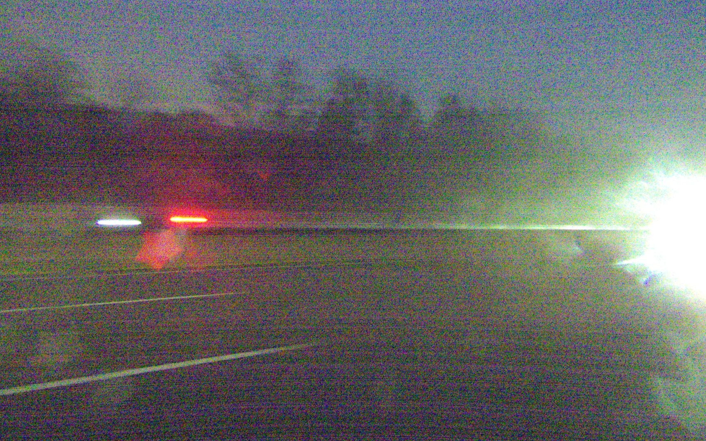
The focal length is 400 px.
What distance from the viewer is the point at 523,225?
72.5 ft

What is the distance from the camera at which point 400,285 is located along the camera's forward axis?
881cm

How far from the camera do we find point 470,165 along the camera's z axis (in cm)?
6622

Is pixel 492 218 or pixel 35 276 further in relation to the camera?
pixel 492 218

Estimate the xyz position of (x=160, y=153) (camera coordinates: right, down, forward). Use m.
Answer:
(-19.12, -6.40, 39.97)

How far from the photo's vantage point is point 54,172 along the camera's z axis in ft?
107

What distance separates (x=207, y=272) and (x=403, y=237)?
8595 millimetres

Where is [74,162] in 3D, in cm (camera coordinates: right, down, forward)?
(-2417, -482, 3496)

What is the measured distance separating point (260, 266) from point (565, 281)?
323 inches

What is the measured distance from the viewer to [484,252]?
18.9 m

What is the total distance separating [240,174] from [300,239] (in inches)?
1127

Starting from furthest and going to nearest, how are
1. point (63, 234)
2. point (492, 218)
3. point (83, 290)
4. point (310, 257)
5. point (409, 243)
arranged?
point (492, 218)
point (409, 243)
point (310, 257)
point (63, 234)
point (83, 290)

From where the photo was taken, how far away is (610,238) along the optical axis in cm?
2485

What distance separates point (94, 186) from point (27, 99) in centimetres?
1300

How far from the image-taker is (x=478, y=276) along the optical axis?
1063 centimetres

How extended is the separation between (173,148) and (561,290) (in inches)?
1608

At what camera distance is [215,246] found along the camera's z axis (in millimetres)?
12934

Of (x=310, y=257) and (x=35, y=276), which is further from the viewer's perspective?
(x=310, y=257)

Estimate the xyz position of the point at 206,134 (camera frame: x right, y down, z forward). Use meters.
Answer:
(-16.81, -9.56, 46.36)

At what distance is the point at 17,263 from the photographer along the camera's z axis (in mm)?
10400

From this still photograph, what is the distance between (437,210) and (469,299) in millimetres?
45288

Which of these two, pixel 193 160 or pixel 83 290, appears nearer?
pixel 83 290

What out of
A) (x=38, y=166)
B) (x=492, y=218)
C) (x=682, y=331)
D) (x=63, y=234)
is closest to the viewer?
(x=682, y=331)
